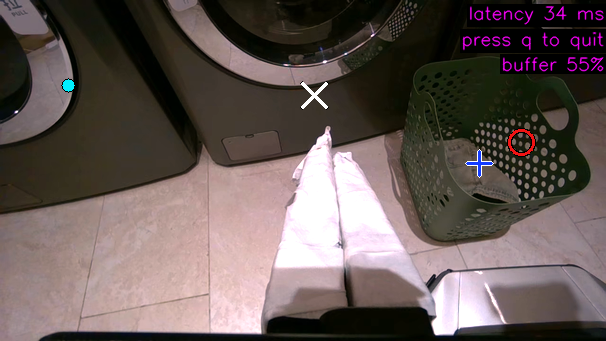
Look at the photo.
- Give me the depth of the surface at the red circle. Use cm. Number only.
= 69.6
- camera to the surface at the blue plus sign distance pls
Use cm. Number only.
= 78.4
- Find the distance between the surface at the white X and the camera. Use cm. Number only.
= 75.7
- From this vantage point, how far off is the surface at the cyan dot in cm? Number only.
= 60.5
